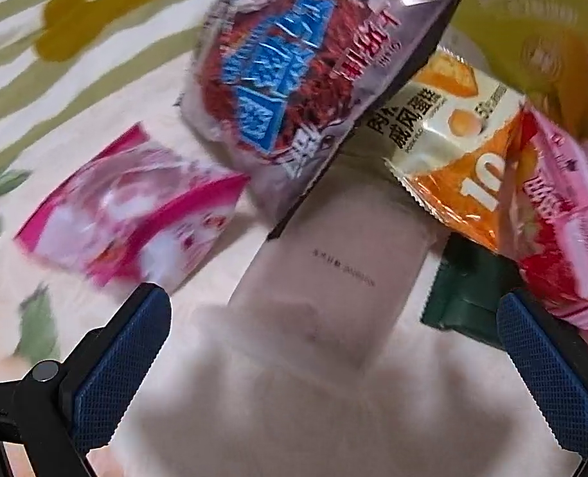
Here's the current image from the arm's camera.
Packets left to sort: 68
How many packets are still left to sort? There are 68 packets left to sort.
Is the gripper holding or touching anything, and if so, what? It doesn't appear to be holding anything
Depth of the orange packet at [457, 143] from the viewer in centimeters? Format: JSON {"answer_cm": 15.8}
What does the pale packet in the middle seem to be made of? Translucent plastic
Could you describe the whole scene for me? Several packaged items, many of which look like snacks, lie on a pale cloth with green stripes and leaf shapes. There is a pale translucent packet in the middle, with pink, purple-grey, orange and dark green packets around it. Two dark blue-padded gripper fingers reach in from the lower corners.
